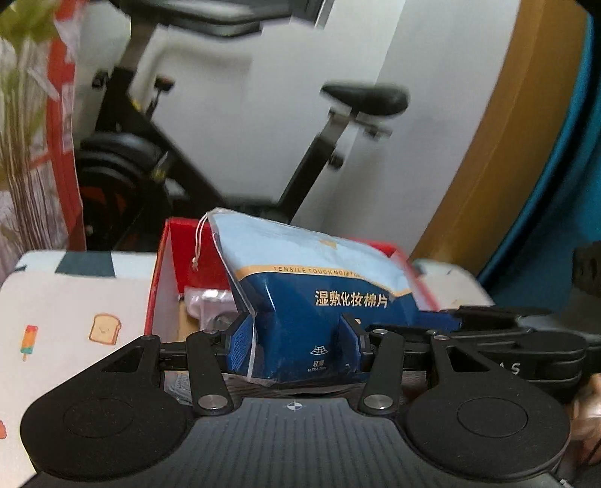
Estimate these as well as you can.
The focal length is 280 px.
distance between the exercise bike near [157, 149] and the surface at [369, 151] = 724 mm
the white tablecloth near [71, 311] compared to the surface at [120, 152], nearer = the white tablecloth near [71, 311]
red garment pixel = no red garment in this image
